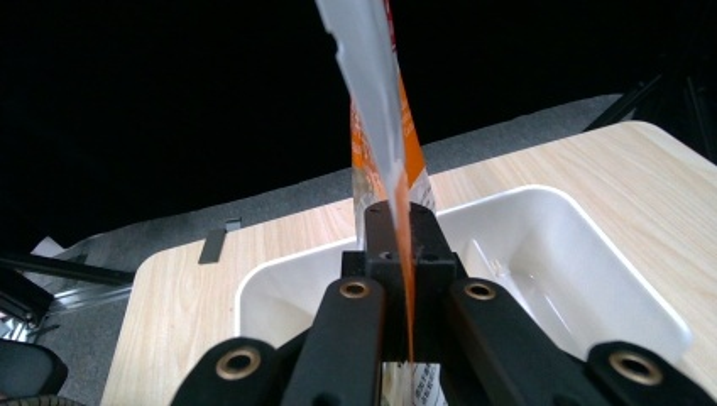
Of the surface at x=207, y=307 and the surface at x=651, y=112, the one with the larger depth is the surface at x=651, y=112.
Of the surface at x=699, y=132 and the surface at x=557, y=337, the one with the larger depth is the surface at x=699, y=132.
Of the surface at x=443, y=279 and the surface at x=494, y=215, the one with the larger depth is the surface at x=494, y=215.
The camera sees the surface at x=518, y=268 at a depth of 31.0cm.
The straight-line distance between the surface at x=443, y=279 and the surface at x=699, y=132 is 140.5cm.
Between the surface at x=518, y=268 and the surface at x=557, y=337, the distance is 6.0cm.
